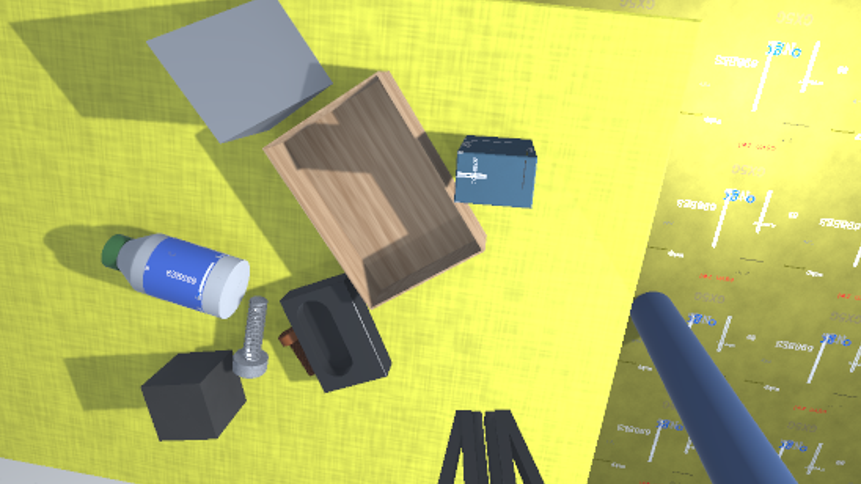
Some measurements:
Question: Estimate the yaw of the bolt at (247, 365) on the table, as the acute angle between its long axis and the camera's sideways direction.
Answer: 77 degrees

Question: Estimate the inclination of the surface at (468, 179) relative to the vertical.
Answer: 90 degrees

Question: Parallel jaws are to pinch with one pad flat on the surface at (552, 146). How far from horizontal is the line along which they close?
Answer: 90 degrees

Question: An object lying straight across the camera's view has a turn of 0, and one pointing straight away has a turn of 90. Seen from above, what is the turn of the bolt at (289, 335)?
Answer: 61 degrees

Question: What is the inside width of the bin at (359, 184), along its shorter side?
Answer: 4 inches

